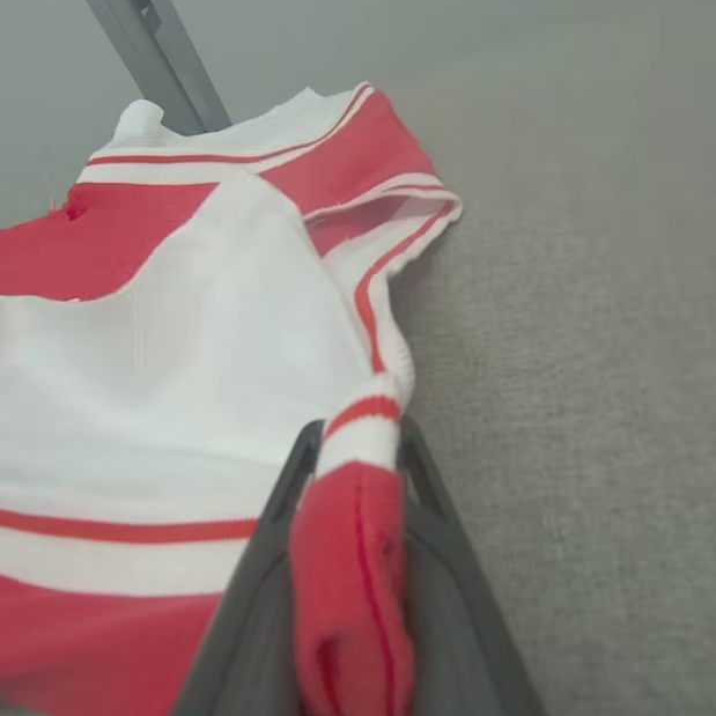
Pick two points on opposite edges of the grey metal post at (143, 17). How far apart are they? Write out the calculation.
True size ≈ 7.1 cm
Edges: (109, 38), (172, 1)
Apparent size = √((172 − 109)² + (38 − 1)²) = 73 px
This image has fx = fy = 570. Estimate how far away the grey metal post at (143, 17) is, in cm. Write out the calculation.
Distance = focal length × true size / apparent size = 570 × 7.1 / 73 = 55.4 cm
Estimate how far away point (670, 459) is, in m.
0.121
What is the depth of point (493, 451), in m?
0.133
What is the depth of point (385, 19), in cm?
52.0
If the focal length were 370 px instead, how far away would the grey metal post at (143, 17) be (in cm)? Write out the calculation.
Distance = focal length × true size / apparent size = 370 × 7.1 / 73 = 36.0 cm
